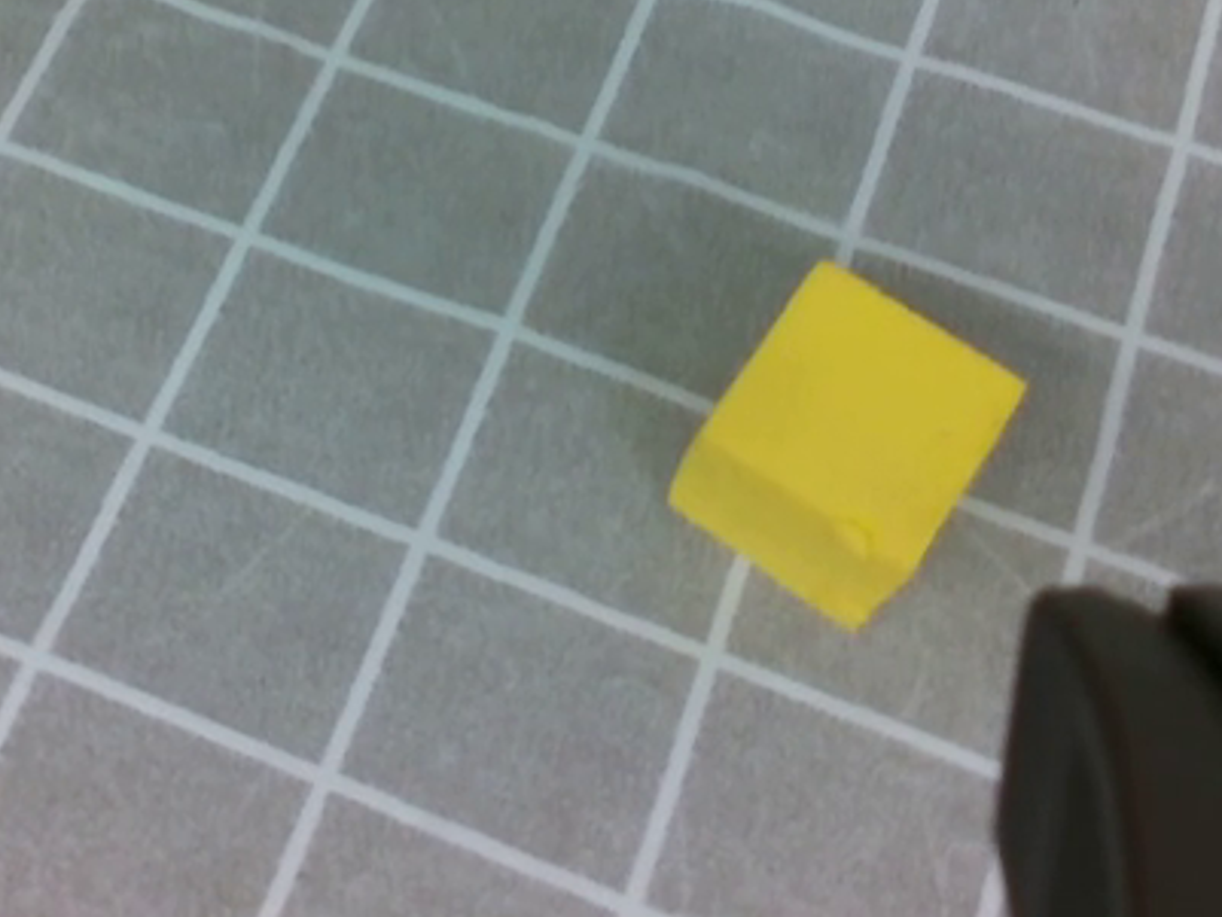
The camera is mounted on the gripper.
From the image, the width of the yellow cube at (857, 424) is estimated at 34 millimetres.
